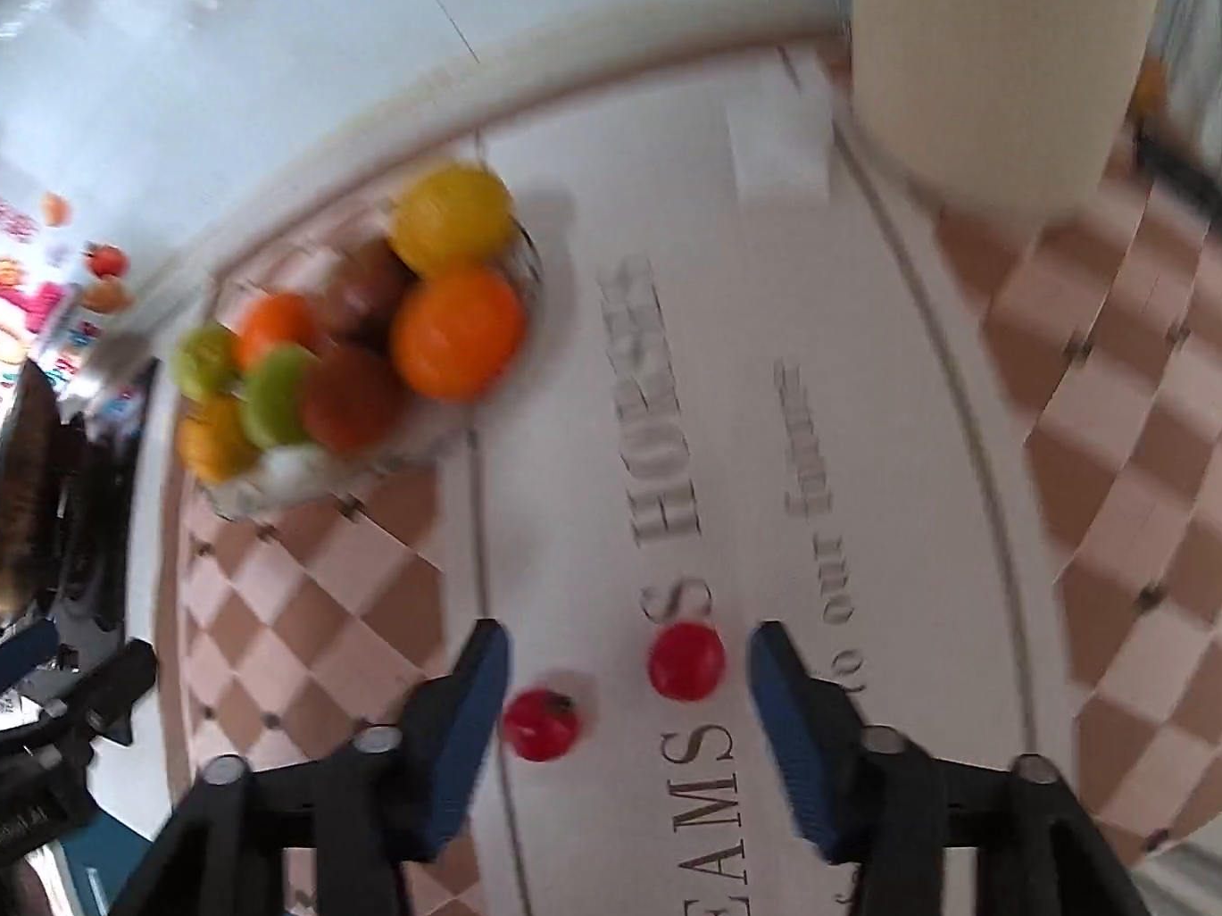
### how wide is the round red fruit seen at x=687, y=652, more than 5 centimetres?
no

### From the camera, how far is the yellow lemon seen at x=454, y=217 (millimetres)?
217 millimetres

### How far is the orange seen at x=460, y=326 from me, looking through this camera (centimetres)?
21.5 centimetres

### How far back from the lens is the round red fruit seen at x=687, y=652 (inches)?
7.6 inches

